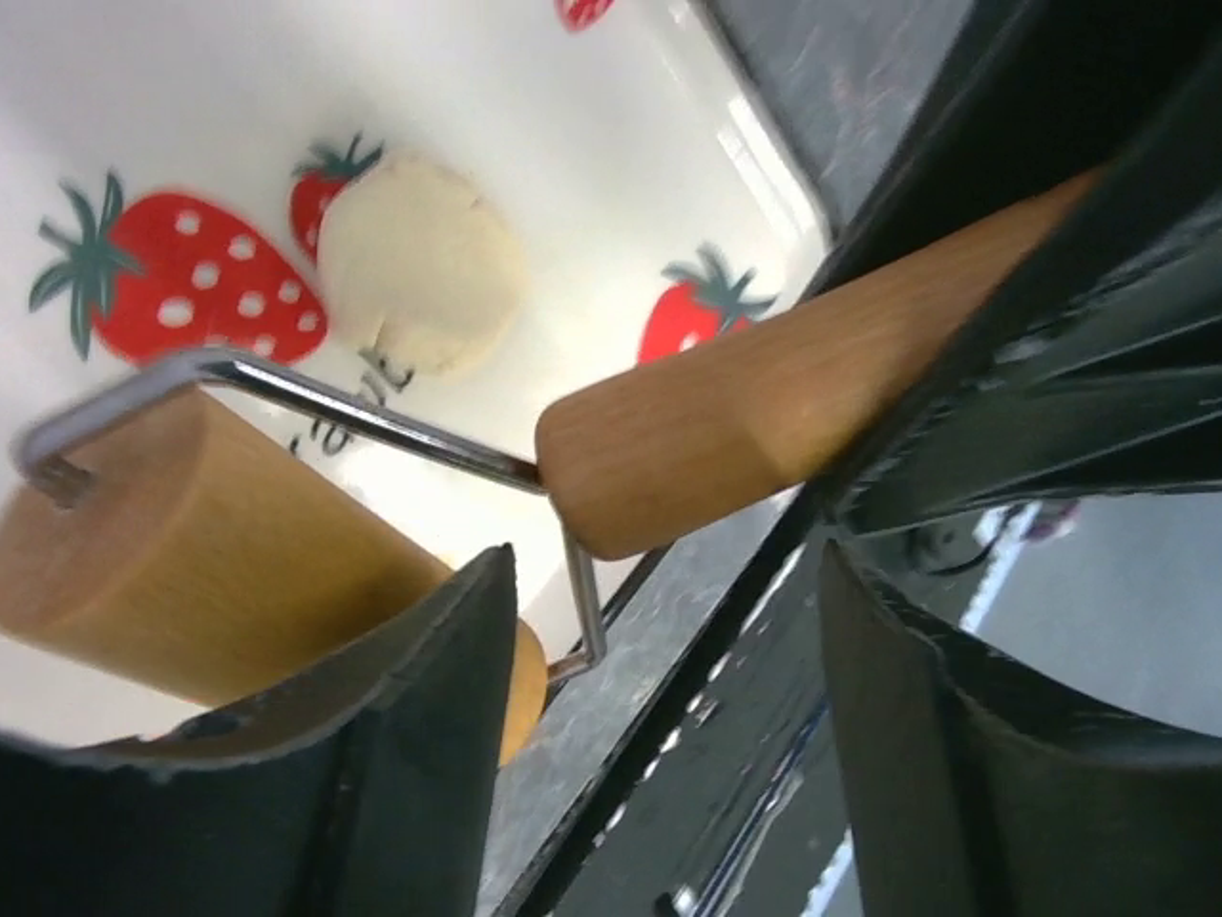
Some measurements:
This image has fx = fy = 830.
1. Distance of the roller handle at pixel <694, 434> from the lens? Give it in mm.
121 mm
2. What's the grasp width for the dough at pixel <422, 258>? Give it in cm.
5.9 cm
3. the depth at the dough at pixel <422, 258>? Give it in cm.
23.0 cm
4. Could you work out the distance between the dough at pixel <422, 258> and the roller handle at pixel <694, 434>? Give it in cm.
14.2 cm
